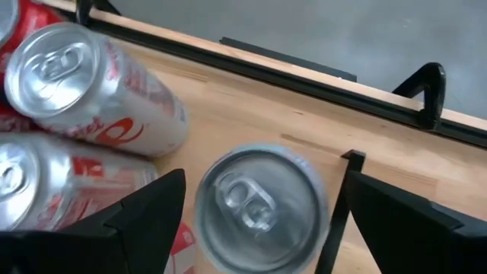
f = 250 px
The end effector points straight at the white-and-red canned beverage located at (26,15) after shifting 141 millimetres to the left and 72 millimetres up.
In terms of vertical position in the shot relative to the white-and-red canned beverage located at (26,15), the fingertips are further down.
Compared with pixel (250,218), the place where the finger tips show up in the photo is higher.
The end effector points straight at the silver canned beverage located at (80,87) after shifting 97 millimetres to the left and 36 millimetres up.
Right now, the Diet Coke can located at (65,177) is 108 millimetres from the gripper tips.
